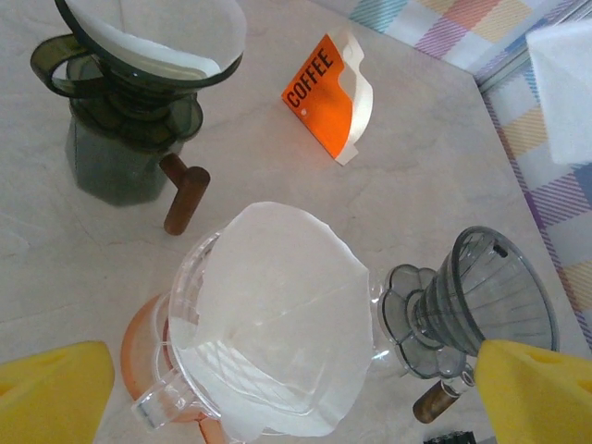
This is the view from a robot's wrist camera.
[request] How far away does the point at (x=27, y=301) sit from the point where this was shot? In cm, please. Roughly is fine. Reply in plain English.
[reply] The point at (x=27, y=301) is at a depth of 27cm.
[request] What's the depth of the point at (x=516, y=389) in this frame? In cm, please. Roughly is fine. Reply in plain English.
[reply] Relative to the camera, the point at (x=516, y=389) sits at a depth of 8cm.
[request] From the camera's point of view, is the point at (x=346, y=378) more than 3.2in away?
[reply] yep
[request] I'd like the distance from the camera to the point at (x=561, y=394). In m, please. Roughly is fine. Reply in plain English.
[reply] The camera sees the point at (x=561, y=394) at a depth of 0.07m.
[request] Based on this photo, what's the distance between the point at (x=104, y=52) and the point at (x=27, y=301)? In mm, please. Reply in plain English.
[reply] The straight-line distance between the point at (x=104, y=52) and the point at (x=27, y=301) is 194mm.
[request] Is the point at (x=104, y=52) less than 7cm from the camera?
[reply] nope
